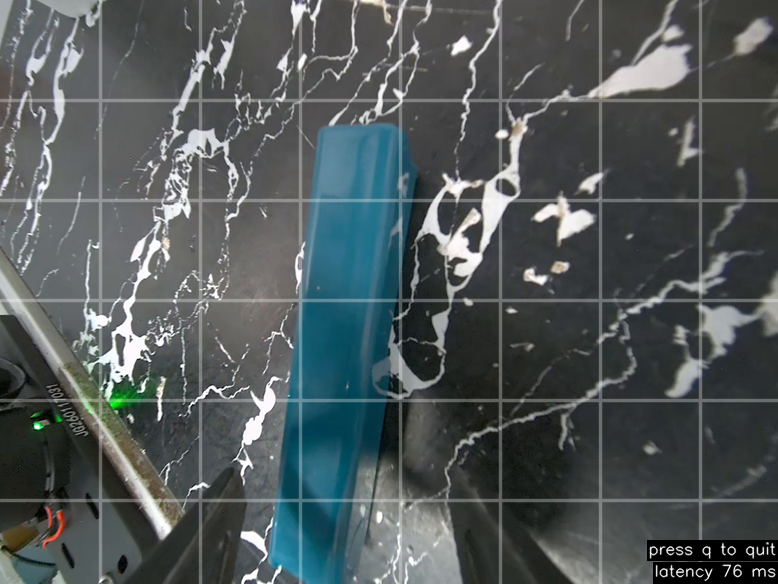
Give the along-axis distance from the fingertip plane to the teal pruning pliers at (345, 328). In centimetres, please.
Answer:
1.7 centimeters
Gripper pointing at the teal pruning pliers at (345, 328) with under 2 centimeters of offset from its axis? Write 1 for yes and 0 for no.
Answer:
0
